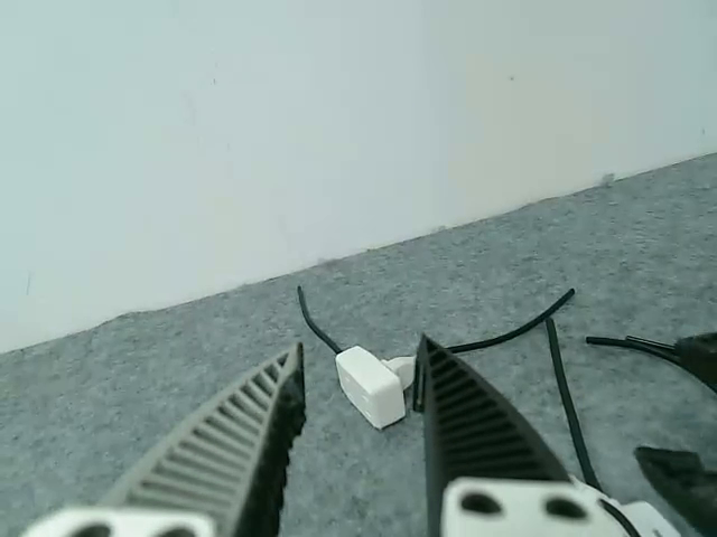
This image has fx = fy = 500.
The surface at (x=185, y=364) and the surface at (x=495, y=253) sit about 27.2cm from each other.
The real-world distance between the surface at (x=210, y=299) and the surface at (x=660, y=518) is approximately 37.0cm.
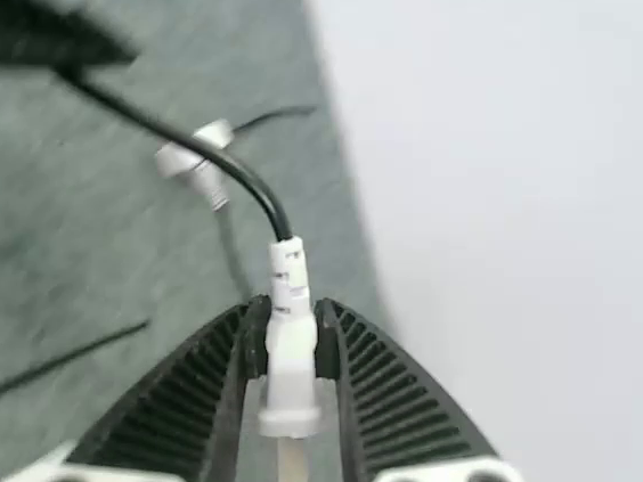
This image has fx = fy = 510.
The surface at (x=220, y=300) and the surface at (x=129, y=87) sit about 16.8cm from each other.
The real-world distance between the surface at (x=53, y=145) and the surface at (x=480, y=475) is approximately 32.9cm.
